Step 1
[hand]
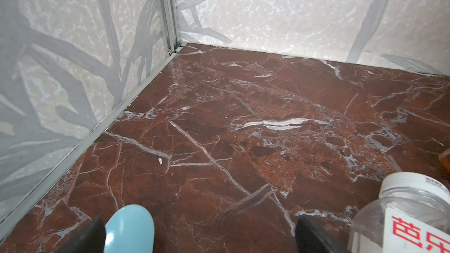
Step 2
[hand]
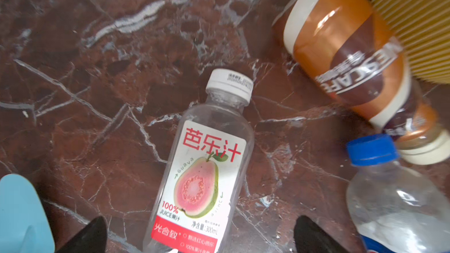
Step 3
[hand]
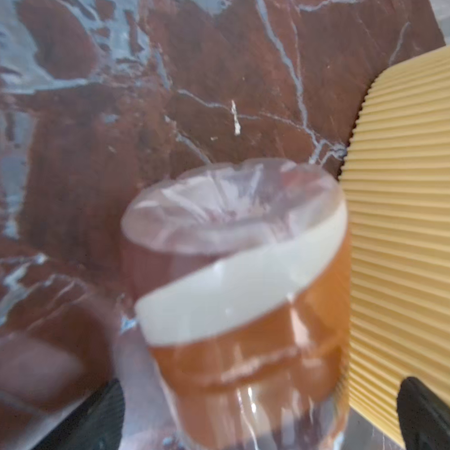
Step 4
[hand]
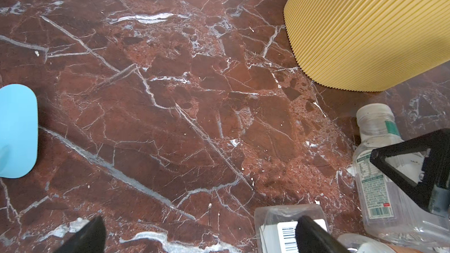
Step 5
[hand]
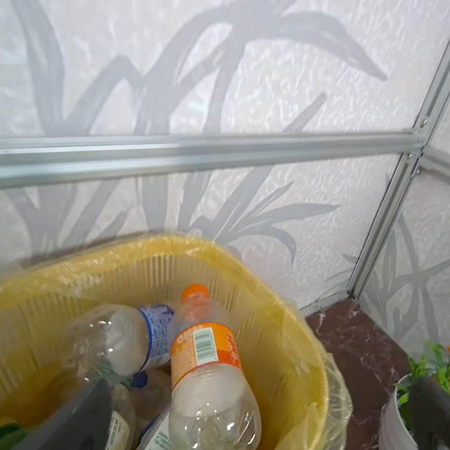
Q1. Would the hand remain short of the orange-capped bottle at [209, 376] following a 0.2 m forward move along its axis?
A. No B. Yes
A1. A

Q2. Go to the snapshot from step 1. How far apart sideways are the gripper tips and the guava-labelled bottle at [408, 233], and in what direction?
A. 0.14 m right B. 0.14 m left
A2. A

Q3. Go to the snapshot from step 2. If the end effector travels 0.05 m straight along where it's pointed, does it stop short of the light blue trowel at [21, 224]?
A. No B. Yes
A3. B

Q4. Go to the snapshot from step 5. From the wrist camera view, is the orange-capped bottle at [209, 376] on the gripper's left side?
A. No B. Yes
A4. B

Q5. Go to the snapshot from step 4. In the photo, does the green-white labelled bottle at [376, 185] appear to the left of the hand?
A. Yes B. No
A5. B

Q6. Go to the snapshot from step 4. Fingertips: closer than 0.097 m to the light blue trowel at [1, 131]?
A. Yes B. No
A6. B

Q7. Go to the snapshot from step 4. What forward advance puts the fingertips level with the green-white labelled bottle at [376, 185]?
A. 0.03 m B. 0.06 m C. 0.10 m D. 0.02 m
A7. C

